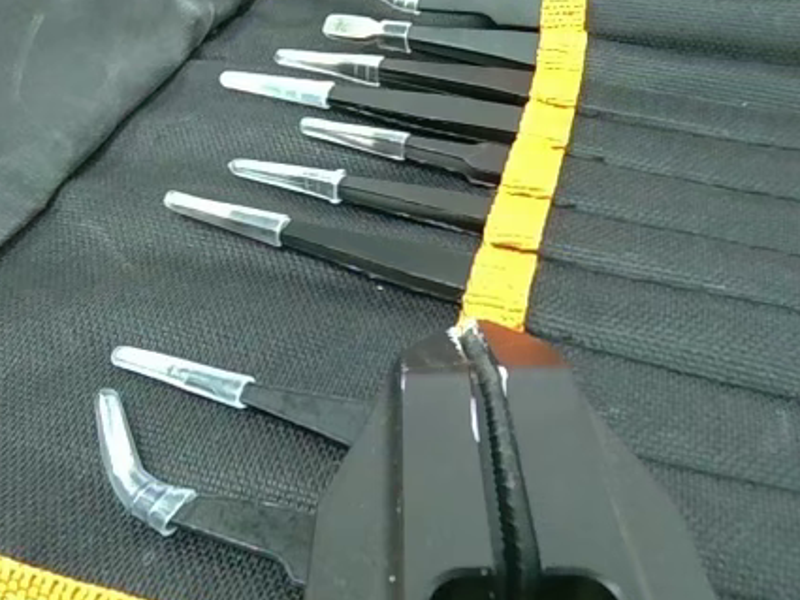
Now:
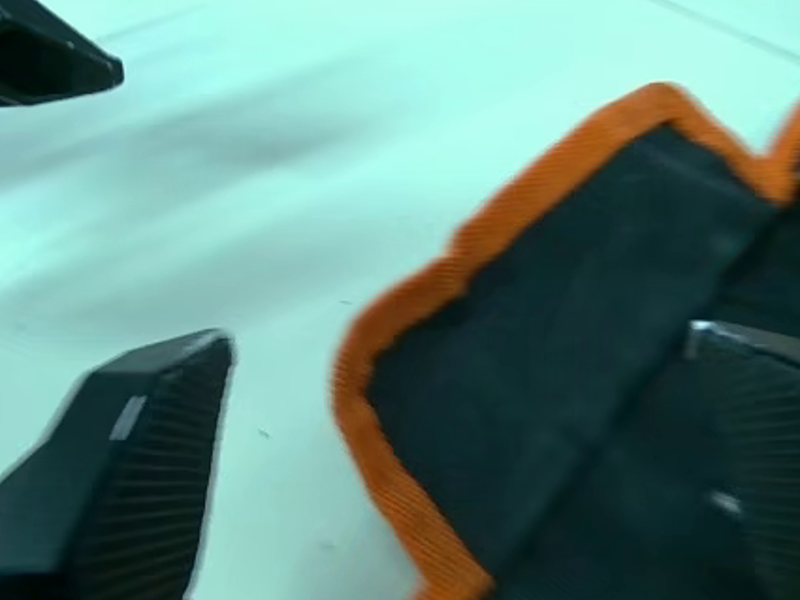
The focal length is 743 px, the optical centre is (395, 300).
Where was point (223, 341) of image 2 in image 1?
on the gripper
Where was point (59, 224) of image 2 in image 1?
out of view
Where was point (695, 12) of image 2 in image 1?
out of view
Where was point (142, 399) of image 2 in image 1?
on the gripper
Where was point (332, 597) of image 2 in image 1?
out of view
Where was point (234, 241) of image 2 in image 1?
out of view
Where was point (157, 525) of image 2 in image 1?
on the gripper
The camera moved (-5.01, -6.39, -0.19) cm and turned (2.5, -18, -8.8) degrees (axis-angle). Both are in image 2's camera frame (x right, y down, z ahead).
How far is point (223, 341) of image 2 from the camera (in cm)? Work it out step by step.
Same point in image 1: it moves with the camera, so can't triangulate
Depth by eye: about 10.0 cm
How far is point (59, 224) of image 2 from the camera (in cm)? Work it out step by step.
Same point in image 1: out of view, so can't triangulate
Depth by eye: about 25.6 cm
